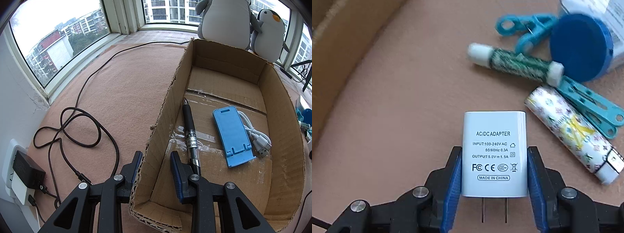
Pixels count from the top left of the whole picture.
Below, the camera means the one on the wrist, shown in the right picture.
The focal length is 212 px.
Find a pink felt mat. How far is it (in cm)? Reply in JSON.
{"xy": [411, 107], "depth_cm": 16.1}
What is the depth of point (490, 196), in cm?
9.6
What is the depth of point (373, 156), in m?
0.15
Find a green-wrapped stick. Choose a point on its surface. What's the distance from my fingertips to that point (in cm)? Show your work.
Where the fingertips would meet: pixel (496, 155), depth ≈ 12.9 cm
Green-wrapped stick: pixel (515, 62), depth ≈ 14.3 cm
Ahead = object depth - fingertip depth = 14.3 - 12.9 = 1.4 cm
Right of the fingertips ≈ 1.4 cm
Down from the fingertips ≈ -6.1 cm
Distance = √(ahead² + right² + down²) = √(1.4² + 1.4² + (-6.1)²) = 6.4 cm
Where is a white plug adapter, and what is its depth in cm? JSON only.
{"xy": [494, 155], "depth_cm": 10.3}
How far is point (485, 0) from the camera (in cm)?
19.4
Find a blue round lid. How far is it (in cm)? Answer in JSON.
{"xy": [581, 47], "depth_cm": 13.1}
